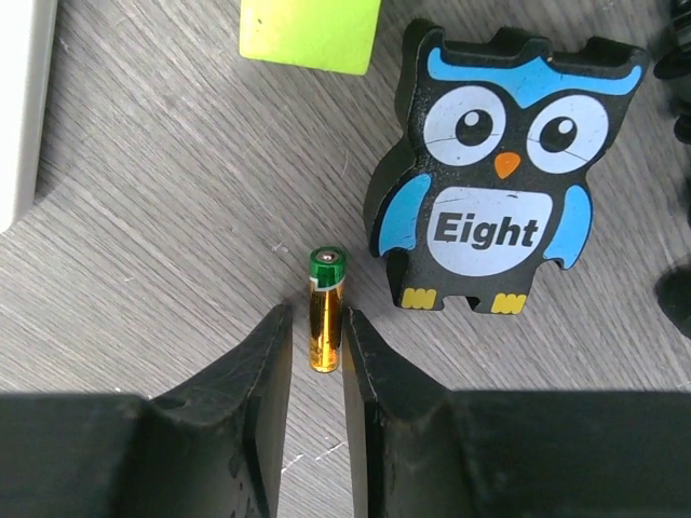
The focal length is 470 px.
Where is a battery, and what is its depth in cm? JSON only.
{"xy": [327, 258], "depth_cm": 13.5}
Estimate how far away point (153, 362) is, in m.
0.162
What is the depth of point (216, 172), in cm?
12.4
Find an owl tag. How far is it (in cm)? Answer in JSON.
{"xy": [512, 108], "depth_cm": 9.8}
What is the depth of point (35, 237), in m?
0.134
